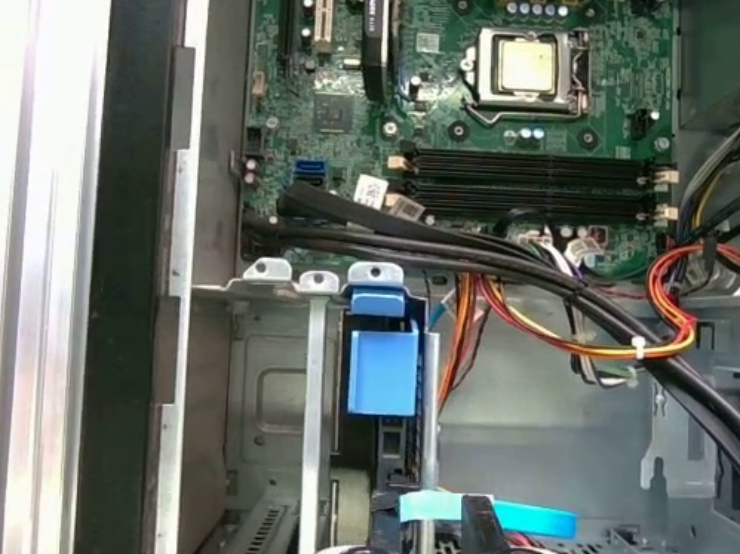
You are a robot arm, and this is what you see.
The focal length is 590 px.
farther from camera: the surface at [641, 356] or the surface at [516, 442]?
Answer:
the surface at [516, 442]
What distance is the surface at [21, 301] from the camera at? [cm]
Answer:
34.5 centimetres
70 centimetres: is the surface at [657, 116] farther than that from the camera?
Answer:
no
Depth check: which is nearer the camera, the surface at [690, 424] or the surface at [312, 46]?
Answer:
the surface at [690, 424]
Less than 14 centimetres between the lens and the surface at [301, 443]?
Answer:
no
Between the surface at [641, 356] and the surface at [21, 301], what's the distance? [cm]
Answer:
33.2 centimetres
